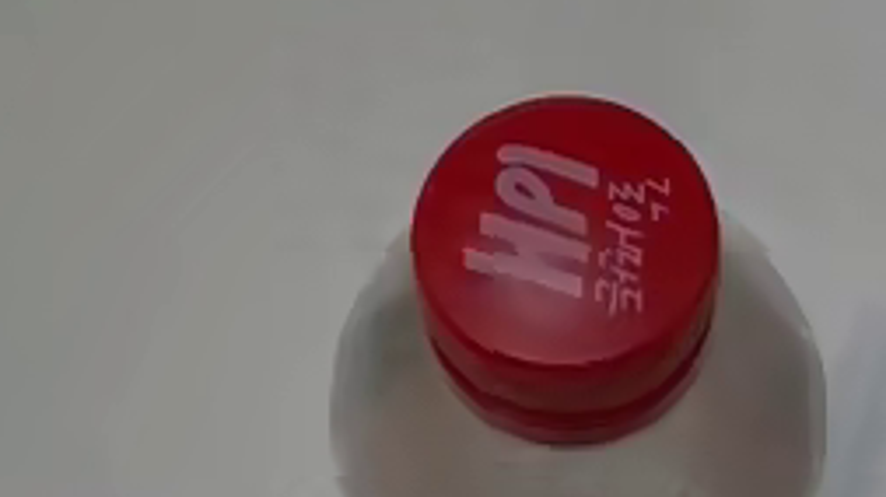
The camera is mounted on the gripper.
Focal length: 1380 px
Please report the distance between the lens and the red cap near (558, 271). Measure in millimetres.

133 millimetres

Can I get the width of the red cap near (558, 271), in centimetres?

2.9 centimetres

